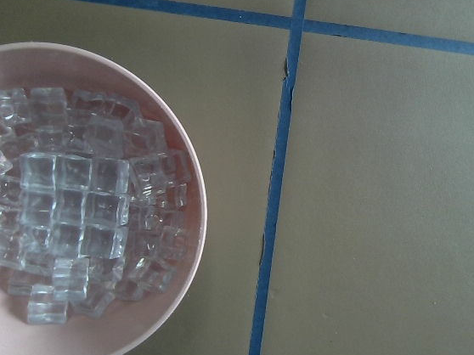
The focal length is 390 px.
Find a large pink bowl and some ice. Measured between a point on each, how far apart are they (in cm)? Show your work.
Large pink bowl: pixel (83, 343), depth ≈ 26.7 cm
Ice: pixel (44, 311), depth ≈ 28.1 cm
Offset across the image ≈ 3.9 cm
Depth offset = 28.1 - 26.7 = 1.4 cm
Distance = √(offset across the image² + depth offset²) = √(3.9² + 1.4²) = 4.1 cm
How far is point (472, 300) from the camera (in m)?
0.346
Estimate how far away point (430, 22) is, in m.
0.331
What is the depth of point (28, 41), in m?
0.323
